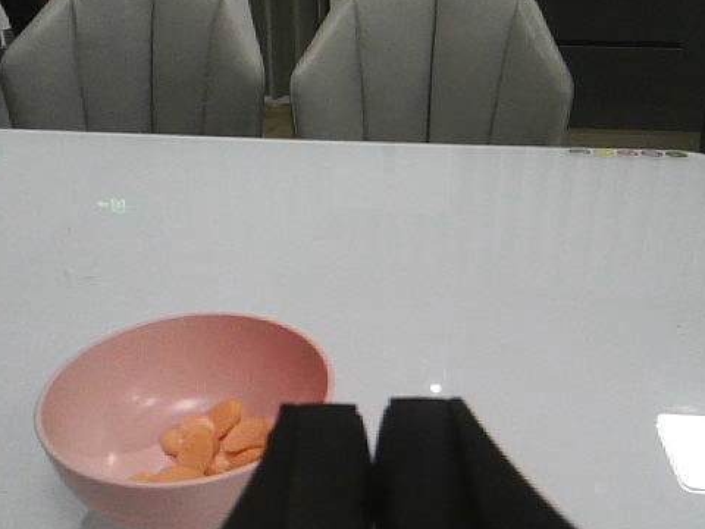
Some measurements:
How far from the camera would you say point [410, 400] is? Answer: It's 0.12 m away.
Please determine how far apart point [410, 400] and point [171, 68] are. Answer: 1.36 m
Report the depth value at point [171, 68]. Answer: Somewhere near 1.38 m.
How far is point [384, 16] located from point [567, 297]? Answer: ~0.89 m
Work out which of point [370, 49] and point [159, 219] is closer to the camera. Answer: It looks like point [159, 219] is nearer.
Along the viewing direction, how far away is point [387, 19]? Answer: Estimated at 1.29 m.
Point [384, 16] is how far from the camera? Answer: Maybe 1.29 m.
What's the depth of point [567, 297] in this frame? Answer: I'd say 0.55 m.
